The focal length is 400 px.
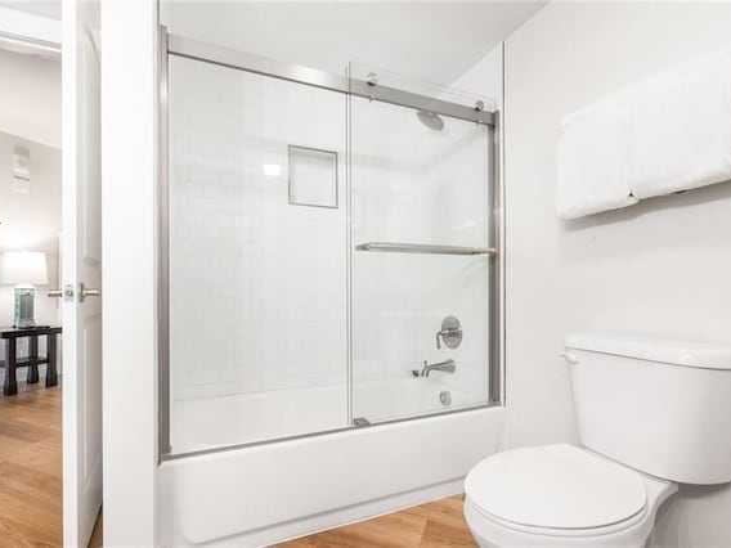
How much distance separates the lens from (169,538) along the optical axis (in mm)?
1284

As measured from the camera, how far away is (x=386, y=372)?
187 centimetres

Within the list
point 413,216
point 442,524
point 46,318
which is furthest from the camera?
point 46,318

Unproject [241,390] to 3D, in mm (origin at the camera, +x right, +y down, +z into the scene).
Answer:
(-665, 623, 2151)

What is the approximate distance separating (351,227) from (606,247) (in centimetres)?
100

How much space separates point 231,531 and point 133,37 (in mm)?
1584

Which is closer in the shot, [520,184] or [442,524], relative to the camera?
[442,524]

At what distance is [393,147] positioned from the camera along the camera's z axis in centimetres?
184

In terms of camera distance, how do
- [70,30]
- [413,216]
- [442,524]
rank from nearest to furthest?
1. [70,30]
2. [442,524]
3. [413,216]

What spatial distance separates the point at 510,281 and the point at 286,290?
1.20 meters

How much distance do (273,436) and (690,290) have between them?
149 centimetres

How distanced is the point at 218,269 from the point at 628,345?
1837 millimetres

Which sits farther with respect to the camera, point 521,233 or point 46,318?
point 46,318

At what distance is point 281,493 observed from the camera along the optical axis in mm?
1413

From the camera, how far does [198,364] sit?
2072 millimetres

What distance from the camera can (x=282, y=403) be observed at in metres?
2.18

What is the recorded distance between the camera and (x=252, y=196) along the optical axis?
220cm

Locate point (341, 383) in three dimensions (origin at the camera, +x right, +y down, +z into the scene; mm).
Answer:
(-134, 615, 2256)

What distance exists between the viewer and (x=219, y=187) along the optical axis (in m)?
2.13

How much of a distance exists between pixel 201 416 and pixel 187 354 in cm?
32

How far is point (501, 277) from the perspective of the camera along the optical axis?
79.6 inches

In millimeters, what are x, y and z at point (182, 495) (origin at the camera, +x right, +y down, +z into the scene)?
(-591, 715, 1291)

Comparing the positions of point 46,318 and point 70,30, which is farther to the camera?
point 46,318
